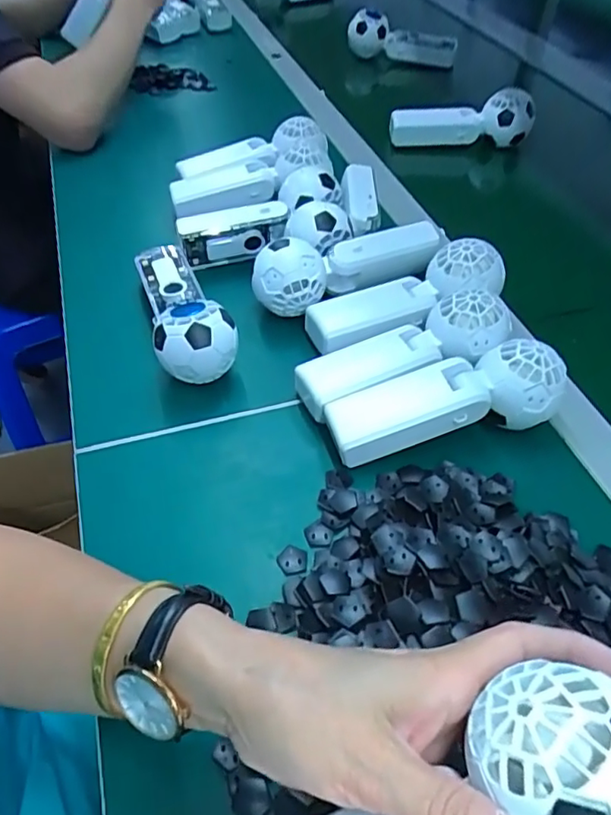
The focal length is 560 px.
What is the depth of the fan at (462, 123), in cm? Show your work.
Endpoints: (390, 141), (535, 112)
True size: about 18.8 cm
Apparent size = sqrt((535 - 390)^2 + (141 - 112)^2) = 148 px
Depth = focal length * true size / apparent size = 560 * 18.8 / 148 = 71.1 cm
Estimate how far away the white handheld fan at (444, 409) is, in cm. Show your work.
Endpoints: (333, 439), (566, 370)
True size: about 17.0 cm
Apparent size = sqrt((566 - 333)^2 + (439 - 370)^2) = 243 px
Depth = focal length * true size / apparent size = 560 * 17.0 / 243 = 39.2 cm
